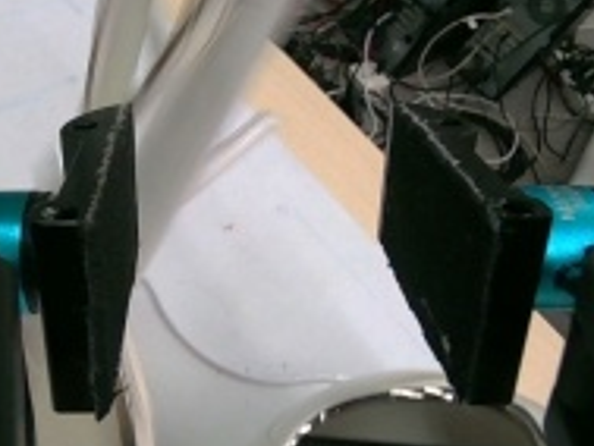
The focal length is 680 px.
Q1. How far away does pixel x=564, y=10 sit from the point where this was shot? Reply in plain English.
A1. The range from the camera to pixel x=564, y=10 is 1.53 m.

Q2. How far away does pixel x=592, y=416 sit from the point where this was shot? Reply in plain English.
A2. The range from the camera to pixel x=592, y=416 is 0.08 m.

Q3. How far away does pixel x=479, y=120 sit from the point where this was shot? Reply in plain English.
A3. The range from the camera to pixel x=479, y=120 is 1.64 m.

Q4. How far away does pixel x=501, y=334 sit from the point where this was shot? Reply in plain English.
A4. The range from the camera to pixel x=501, y=334 is 0.09 m.

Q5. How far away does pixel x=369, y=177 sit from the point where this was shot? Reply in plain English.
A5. The range from the camera to pixel x=369, y=177 is 0.39 m.

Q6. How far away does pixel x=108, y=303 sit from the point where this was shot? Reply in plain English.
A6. The range from the camera to pixel x=108, y=303 is 0.09 m.

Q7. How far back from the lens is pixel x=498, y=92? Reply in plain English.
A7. From the viewpoint of this photo, pixel x=498, y=92 is 1.71 m away.

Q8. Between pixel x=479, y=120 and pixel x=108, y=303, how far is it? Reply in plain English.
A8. Pixel x=108, y=303 and pixel x=479, y=120 sit about 1.63 m from each other.

